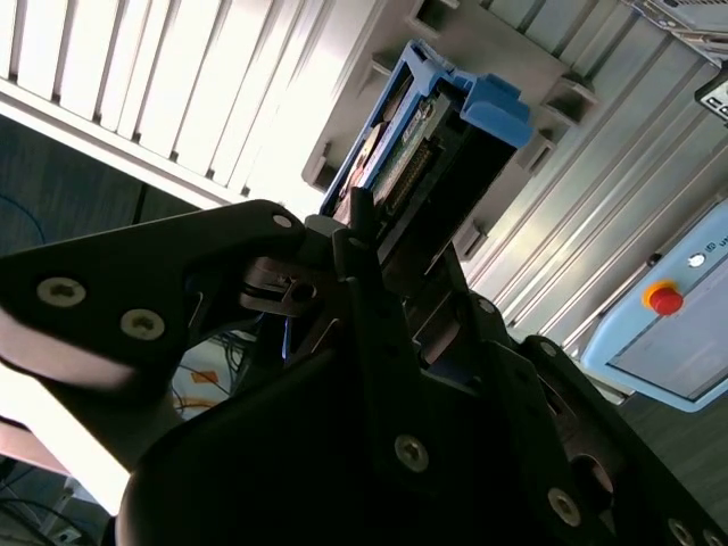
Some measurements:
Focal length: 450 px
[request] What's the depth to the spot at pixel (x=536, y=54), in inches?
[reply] 15.6 inches.
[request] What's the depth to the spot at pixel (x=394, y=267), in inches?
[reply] 5.4 inches.
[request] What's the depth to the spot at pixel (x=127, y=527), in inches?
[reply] 2.0 inches.
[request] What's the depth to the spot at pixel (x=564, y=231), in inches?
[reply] 19.4 inches.
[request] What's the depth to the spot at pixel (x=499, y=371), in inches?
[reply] 3.7 inches.
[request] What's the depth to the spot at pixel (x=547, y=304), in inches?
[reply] 21.4 inches.
